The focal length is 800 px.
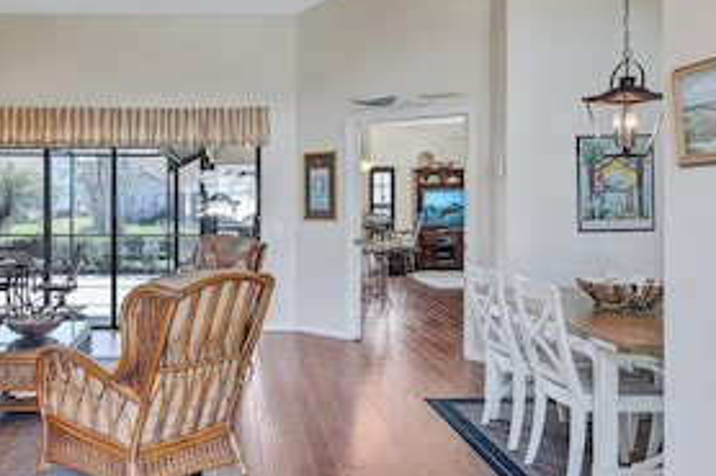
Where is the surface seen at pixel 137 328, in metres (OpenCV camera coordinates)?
(-0.90, 0.36, 3.15)

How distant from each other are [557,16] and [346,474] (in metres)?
4.04

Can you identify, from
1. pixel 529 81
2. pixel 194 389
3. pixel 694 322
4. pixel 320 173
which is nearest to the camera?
pixel 694 322

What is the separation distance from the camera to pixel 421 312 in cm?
998

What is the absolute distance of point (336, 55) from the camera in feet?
25.9

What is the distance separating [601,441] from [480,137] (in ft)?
12.1

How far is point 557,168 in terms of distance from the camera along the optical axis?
6.46m

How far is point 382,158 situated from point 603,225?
955 cm

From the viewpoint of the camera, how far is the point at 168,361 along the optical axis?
3.25 m

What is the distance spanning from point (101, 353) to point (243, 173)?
3223mm

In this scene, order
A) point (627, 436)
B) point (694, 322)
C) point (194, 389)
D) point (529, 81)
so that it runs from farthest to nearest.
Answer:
point (529, 81)
point (627, 436)
point (194, 389)
point (694, 322)

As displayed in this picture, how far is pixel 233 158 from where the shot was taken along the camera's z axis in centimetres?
833

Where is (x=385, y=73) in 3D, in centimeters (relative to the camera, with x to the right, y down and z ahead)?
(22, -153, 744)

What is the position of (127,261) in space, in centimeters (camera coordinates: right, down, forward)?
(-252, 25, 839)

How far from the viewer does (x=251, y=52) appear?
824 centimetres

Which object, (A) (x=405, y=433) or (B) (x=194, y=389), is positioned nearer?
(B) (x=194, y=389)

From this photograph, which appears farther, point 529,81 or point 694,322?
point 529,81

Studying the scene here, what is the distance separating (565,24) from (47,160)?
5241 millimetres

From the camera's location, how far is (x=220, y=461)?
12.1ft

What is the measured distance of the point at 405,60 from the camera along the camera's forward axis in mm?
7271

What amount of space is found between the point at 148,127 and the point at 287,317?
246cm

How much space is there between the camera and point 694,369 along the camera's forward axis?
2211mm

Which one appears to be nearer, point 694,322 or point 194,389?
point 694,322
